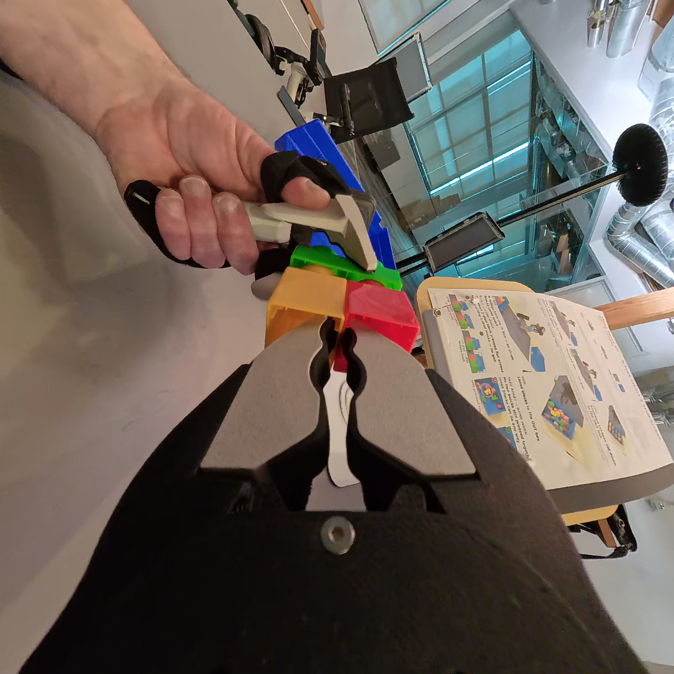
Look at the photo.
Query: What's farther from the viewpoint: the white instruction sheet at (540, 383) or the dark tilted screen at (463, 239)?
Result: the dark tilted screen
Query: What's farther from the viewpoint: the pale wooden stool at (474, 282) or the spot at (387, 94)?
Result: the spot at (387, 94)
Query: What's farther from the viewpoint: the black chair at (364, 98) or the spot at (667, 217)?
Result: the spot at (667, 217)
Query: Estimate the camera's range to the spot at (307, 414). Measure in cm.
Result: 7.8 cm
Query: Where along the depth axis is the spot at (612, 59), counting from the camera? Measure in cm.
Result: 279.2 cm
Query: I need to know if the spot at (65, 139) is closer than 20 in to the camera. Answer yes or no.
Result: yes
